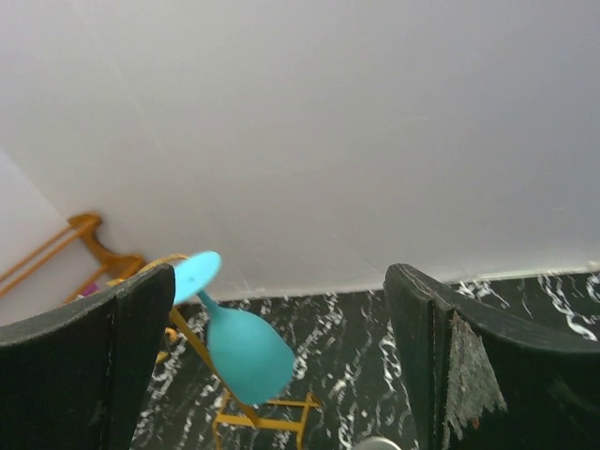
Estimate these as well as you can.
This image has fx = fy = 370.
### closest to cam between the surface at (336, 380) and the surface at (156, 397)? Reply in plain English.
Pretty sure it's the surface at (336, 380).

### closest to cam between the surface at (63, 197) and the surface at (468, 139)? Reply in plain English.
Pretty sure it's the surface at (468, 139).

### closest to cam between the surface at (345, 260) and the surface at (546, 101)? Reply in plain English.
Pretty sure it's the surface at (546, 101).

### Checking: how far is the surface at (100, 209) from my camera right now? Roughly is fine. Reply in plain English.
Roughly 86 cm from the viewpoint.

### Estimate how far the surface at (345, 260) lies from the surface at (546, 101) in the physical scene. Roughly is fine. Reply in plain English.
I'd say 43 cm.

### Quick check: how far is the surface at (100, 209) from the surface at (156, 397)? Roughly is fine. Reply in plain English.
Close to 44 cm.

